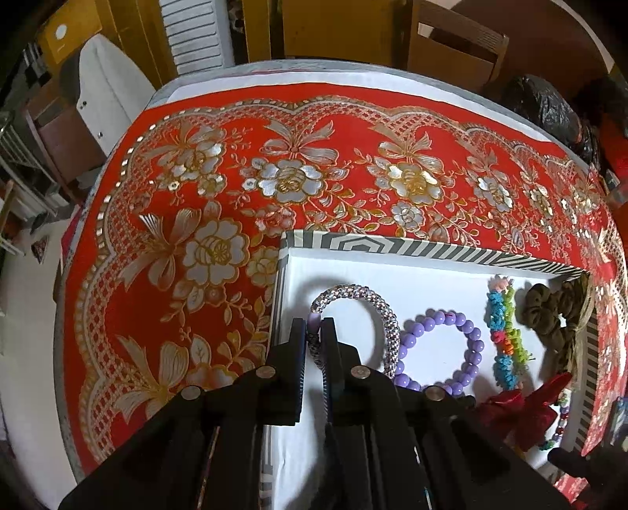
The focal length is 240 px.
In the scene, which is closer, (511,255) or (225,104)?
(511,255)

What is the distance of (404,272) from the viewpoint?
0.154m

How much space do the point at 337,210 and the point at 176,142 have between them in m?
0.184

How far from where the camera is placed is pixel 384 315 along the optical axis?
13.5 centimetres

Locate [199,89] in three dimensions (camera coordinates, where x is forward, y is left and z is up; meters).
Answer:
(0.240, 0.159, 0.240)

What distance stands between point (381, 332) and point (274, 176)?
14.1cm

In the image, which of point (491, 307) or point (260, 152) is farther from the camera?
point (260, 152)

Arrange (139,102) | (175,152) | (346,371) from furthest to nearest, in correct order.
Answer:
1. (139,102)
2. (175,152)
3. (346,371)

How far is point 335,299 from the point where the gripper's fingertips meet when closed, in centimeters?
2.5

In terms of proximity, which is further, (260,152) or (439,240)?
(260,152)

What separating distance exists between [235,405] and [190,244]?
129 millimetres

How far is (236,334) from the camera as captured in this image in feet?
0.459

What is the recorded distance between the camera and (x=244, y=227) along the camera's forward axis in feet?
0.544

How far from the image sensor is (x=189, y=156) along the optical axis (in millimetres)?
190

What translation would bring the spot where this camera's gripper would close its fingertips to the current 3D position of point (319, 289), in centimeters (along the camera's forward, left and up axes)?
(1.8, -0.3, 1.9)

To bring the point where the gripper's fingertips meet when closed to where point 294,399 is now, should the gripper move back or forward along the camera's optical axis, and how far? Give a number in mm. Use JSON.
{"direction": "back", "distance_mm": 60}

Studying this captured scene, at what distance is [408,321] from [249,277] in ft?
0.349

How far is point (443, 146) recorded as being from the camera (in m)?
0.214

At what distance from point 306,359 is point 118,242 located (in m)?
0.181

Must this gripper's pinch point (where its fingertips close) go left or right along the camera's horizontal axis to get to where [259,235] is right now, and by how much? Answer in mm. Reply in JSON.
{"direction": "left", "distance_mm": 38}

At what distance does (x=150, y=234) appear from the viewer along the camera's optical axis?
0.161m

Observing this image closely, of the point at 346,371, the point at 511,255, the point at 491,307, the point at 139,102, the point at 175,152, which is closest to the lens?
the point at 346,371

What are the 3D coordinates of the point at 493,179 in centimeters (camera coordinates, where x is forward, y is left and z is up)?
(20.5, -20.3, 9.6)

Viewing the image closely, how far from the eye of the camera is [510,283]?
5.88 inches

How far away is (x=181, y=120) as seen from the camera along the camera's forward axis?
8.37 inches

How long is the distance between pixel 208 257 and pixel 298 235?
0.072 meters

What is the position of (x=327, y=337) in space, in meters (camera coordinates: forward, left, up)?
(0.105, -0.006, -0.034)
